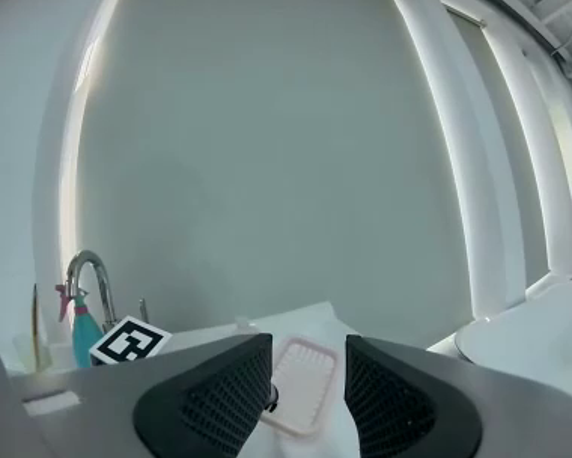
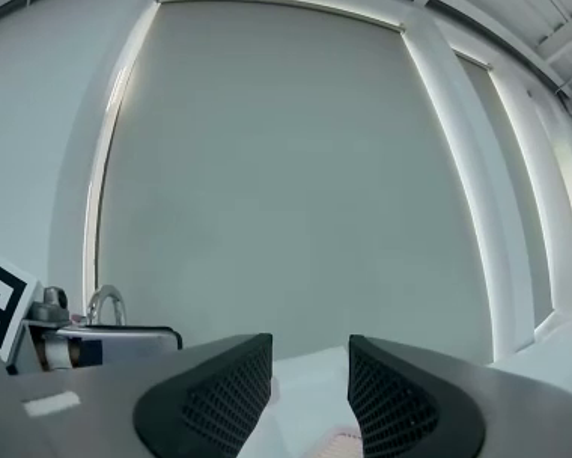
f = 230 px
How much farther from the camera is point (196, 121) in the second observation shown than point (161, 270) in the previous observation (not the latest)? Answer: 5.3 in
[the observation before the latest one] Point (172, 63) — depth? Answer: 27.1 in
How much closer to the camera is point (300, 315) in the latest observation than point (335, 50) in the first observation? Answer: 4.9 in
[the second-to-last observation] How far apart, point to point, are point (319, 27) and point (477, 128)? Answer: 32.2 in
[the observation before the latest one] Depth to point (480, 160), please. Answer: 28.9 in
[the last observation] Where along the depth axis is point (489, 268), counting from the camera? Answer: 29.6 in
